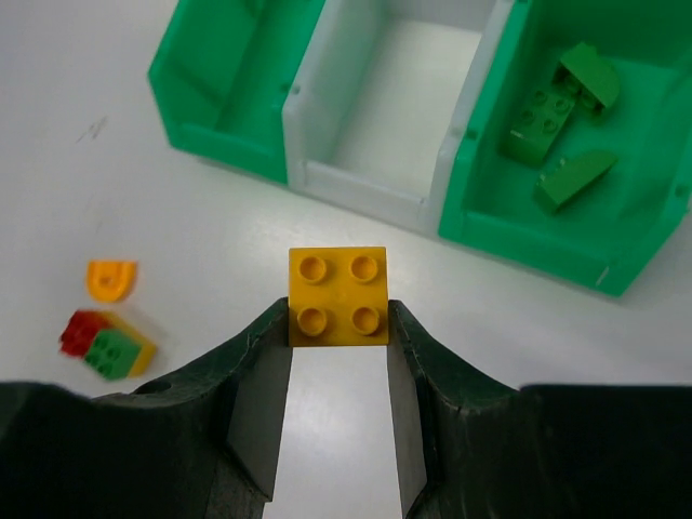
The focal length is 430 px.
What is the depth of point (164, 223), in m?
0.394
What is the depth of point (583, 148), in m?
0.304
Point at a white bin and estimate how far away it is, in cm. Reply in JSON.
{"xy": [362, 189], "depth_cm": 30.3}
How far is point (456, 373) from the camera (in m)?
0.084
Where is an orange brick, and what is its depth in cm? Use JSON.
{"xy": [337, 294], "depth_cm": 13.2}
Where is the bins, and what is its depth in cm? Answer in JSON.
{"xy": [216, 146], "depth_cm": 34.4}
